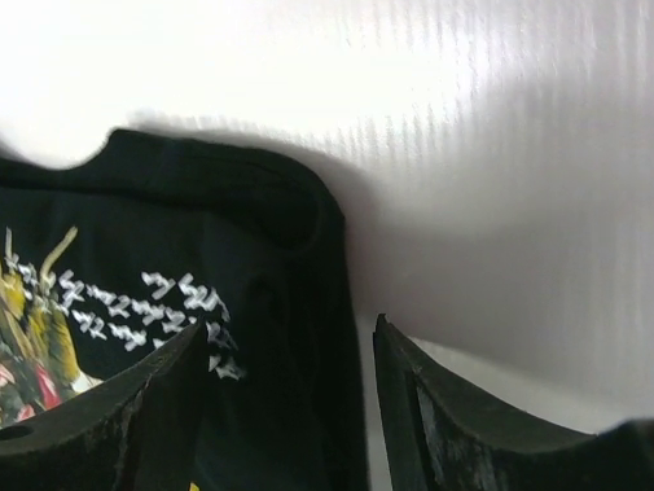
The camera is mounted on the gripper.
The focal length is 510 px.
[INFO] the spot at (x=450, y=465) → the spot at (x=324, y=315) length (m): 0.082
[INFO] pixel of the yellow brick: Yellow brick not found
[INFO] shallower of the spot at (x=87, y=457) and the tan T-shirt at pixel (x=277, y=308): Not in view
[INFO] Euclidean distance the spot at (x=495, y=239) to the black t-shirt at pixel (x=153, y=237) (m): 0.099
